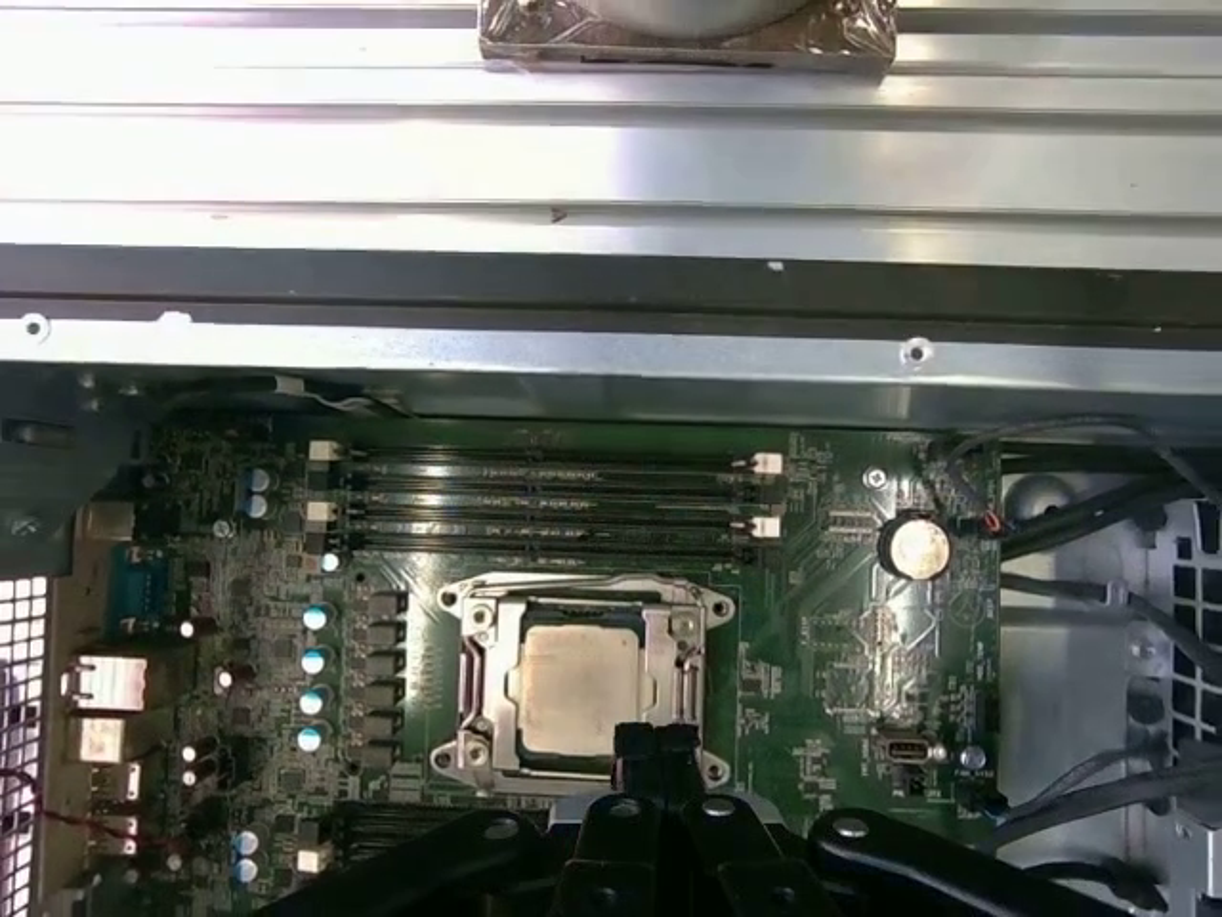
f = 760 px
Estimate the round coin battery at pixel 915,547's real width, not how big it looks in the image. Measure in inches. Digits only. 1.0
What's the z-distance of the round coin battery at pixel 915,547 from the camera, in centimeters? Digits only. 25.5
